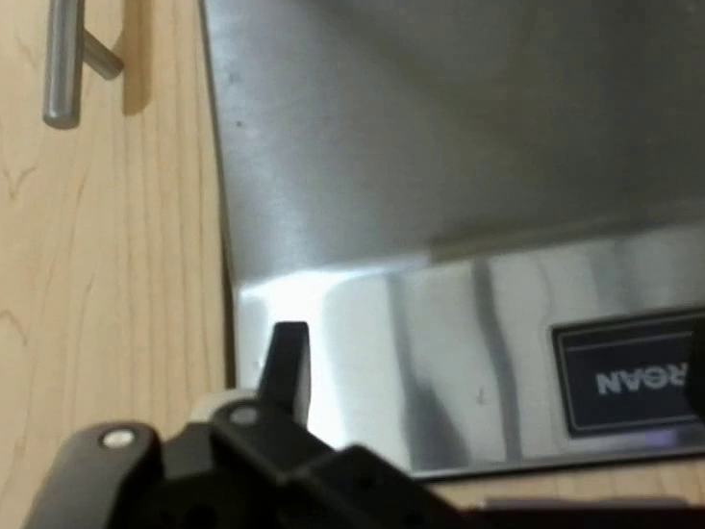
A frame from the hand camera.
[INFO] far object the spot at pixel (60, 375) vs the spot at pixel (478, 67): the spot at pixel (60, 375)
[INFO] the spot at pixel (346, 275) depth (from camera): 22.0 centimeters
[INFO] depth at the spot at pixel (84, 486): 9.7 centimeters
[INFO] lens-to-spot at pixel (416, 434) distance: 20.0 centimeters
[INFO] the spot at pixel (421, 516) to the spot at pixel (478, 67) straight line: 11.0 centimeters
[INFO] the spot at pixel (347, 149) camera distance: 18.3 centimeters
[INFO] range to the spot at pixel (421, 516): 8.4 centimeters
